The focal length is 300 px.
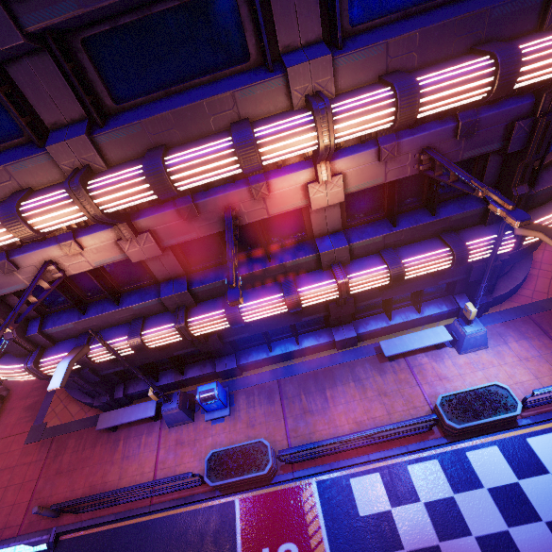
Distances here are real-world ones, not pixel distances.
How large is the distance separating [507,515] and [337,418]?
4.96m

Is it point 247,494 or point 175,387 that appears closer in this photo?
point 247,494

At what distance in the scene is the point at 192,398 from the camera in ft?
40.6

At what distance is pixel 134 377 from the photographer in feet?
42.5

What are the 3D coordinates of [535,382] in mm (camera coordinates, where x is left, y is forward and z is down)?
(-8580, 10163, 3529)

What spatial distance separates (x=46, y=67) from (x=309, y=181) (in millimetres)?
5649

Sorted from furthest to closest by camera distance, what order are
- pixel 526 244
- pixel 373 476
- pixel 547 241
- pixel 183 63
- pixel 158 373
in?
1. pixel 158 373
2. pixel 526 244
3. pixel 373 476
4. pixel 547 241
5. pixel 183 63

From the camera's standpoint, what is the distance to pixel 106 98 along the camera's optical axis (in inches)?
240

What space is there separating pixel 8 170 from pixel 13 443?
13123mm

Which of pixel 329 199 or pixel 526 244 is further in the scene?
pixel 526 244

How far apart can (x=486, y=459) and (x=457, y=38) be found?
11001 mm

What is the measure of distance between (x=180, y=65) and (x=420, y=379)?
38.9ft

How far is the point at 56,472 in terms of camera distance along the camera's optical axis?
38.5 ft

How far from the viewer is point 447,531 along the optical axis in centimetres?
831

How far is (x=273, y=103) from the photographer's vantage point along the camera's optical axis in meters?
6.16

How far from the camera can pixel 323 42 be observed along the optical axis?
5875mm

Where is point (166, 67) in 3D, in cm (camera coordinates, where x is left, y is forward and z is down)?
(222, 606, -422)

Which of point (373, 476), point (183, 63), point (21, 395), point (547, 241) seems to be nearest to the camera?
point (183, 63)

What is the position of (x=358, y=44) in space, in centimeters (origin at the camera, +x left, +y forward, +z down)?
(-158, 582, -445)

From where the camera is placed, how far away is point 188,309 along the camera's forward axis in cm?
960

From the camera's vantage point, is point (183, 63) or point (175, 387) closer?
point (183, 63)

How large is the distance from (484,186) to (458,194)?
3703 mm

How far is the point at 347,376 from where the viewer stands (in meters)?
11.7
